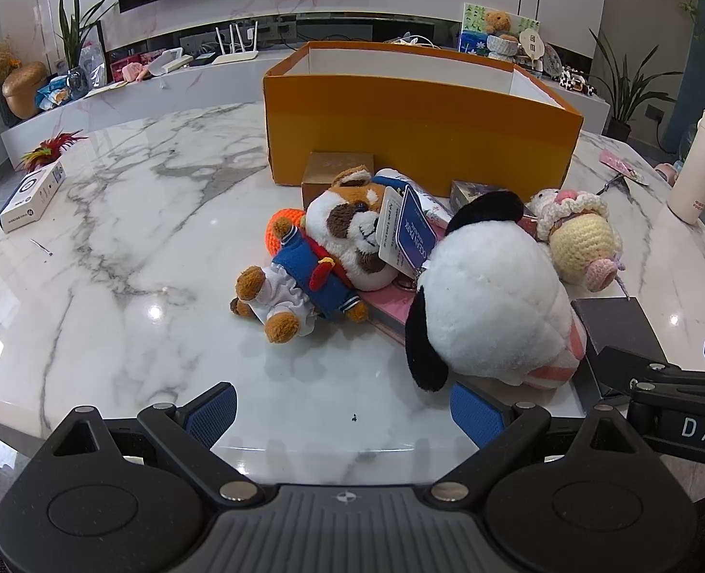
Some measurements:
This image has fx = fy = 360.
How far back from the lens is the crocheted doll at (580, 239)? 19.7 cm
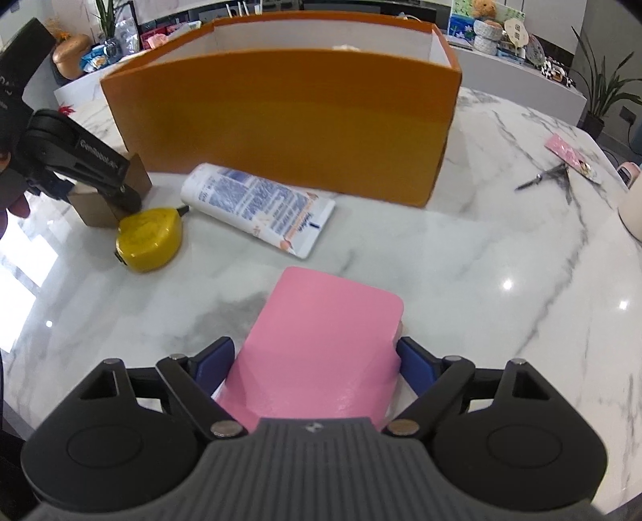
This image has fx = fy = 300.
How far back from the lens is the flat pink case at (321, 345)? 12.3 cm
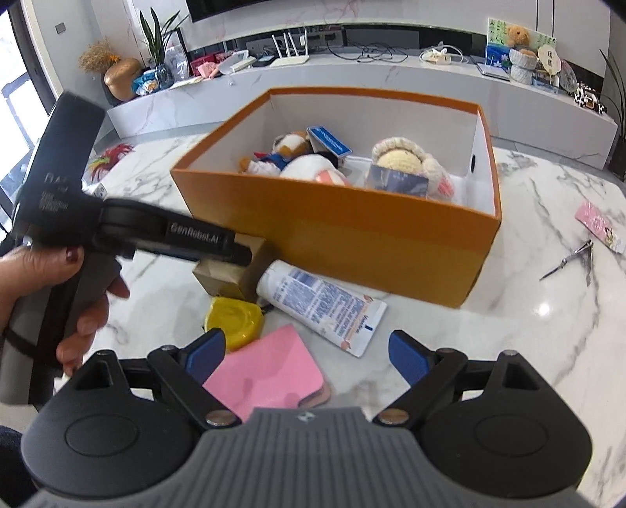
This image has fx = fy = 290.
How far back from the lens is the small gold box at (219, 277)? 25.2 cm
